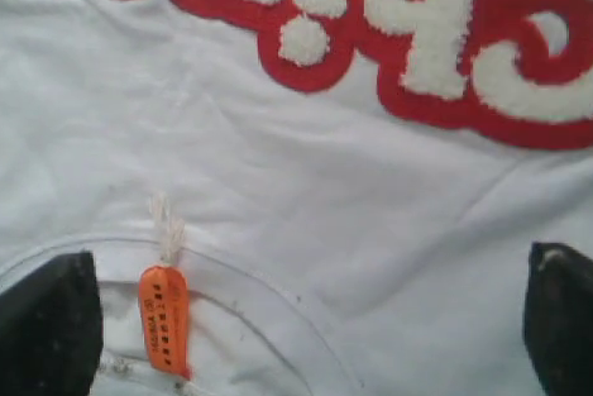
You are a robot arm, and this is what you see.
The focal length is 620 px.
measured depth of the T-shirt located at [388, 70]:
9 in.
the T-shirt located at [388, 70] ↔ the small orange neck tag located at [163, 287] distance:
5 in.
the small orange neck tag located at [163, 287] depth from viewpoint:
10 in.
